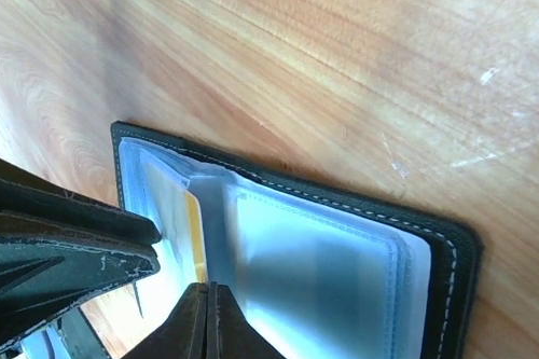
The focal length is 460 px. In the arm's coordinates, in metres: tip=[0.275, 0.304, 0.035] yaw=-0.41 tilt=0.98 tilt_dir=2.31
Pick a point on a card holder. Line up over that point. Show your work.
Card holder: at (346, 267)
Spot straight below the gripper: (227, 276)
Gap right in the image ≈ 0.043 m
Gap up in the image ≈ 0.025 m
Image right, in the arm's axes = (cos(yaw), sin(yaw)) = (cos(-0.41), sin(-0.41)) = (0.917, -0.399)
Image up, in the arm's axes = (-sin(yaw), cos(yaw)) = (0.399, 0.917)
Move = gap right × image right + gap up × image up = 0.043 × (0.917, -0.399) + 0.025 × (0.399, 0.917) = (0.049, 0.006) m
Target = tip + move = (0.275, 0.304) + (0.049, 0.006) = (0.324, 0.310) m
Distance to move = √(0.049² + 0.006²) = 0.049 m
Lined up to begin with (within 0.02 m)? 0.049 ≥ 0.02, so no
